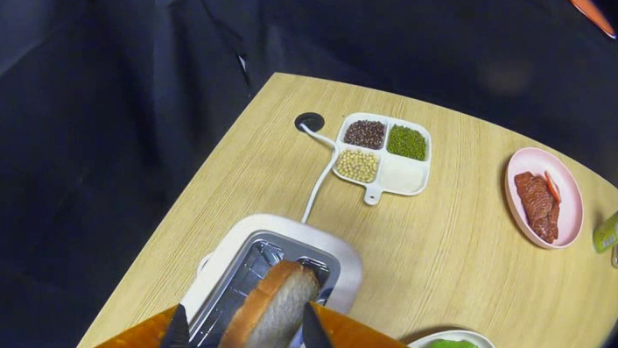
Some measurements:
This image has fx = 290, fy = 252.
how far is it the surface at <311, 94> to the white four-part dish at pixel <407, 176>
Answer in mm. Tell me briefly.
The distance is about 312 mm.
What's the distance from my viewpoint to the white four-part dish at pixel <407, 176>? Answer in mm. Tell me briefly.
It's 439 mm away.
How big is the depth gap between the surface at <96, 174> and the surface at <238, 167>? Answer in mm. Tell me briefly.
Estimated 128 mm.
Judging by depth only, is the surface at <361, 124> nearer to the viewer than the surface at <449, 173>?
No
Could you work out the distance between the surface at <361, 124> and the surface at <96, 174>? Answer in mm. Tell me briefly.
Around 691 mm, point to point.
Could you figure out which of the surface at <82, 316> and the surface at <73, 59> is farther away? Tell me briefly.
The surface at <82, 316>, I'd say.
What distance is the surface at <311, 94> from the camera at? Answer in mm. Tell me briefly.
Its depth is about 622 mm.
